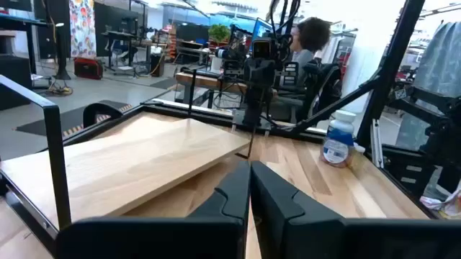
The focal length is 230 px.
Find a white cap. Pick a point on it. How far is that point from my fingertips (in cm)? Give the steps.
Where the fingertips would meet: at (253, 172), depth ≈ 11.0 cm
White cap: at (343, 115), depth ≈ 61.6 cm
Forward = object depth - fingertip depth = 61.6 - 11.0 = 50.6 cm
Right of the fingertips ≈ 28.5 cm
Down from the fingertips ≈ -6.2 cm
Total distance = √(forward² + right² + down²) = √(50.6² + 28.5² + (-6.2)²) = 58.4 cm
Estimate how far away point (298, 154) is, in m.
0.65
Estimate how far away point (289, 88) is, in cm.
67.5
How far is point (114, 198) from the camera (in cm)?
30.4
